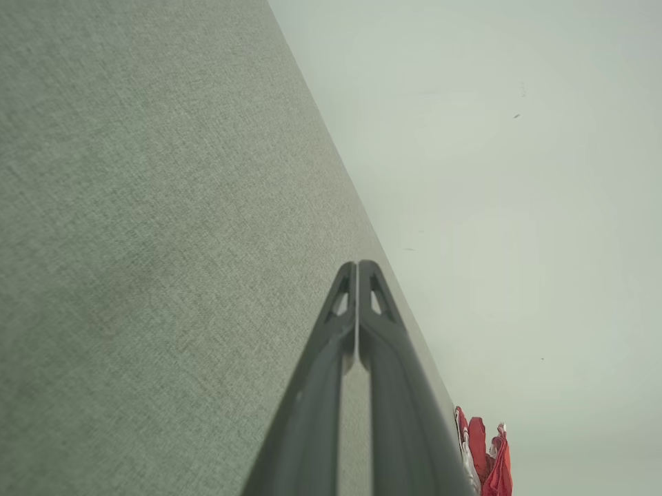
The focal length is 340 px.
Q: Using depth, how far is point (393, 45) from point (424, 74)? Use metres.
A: Roughly 0.066 metres
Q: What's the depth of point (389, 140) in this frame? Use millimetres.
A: Roughly 592 millimetres
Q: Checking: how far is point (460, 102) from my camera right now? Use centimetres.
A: Roughly 54.4 centimetres
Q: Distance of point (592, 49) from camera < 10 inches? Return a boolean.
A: False
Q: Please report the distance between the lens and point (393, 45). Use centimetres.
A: Roughly 52.4 centimetres
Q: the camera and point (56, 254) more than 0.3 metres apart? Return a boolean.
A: False
